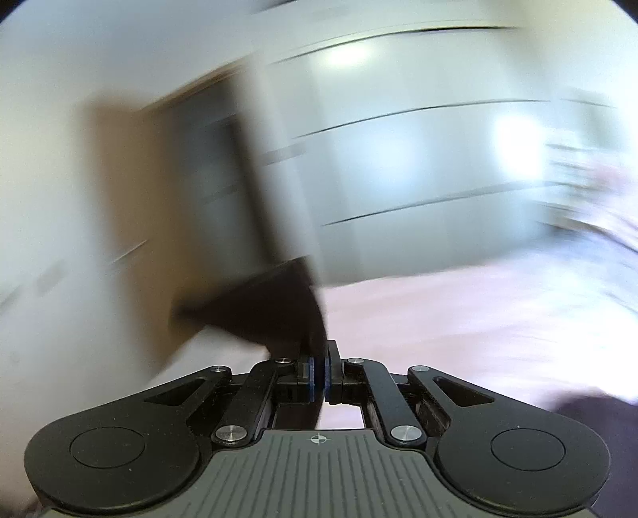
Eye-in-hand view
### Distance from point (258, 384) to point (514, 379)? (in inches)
About 19.8 in.

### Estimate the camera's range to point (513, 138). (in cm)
136.7 cm or so.

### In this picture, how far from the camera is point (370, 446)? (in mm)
I'd say 54 mm.

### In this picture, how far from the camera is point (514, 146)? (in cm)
Maybe 138.3 cm.

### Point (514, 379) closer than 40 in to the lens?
Yes.

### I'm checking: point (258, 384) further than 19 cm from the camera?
No.

